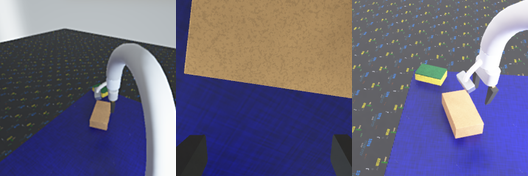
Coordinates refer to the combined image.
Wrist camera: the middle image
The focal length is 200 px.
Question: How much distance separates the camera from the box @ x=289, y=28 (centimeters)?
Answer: About 15 centimeters.

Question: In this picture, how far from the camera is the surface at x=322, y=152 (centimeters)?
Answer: Depth: 27 centimeters.

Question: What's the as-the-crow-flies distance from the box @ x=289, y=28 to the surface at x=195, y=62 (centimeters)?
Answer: Roughly 7 centimeters in a straight line.

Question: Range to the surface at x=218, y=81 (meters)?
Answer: Roughly 0.21 meters from the viewpoint.

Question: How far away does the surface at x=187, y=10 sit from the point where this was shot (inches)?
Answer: It's roughly 7 inches from the lens.

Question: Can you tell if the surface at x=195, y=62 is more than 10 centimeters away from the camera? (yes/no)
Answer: yes

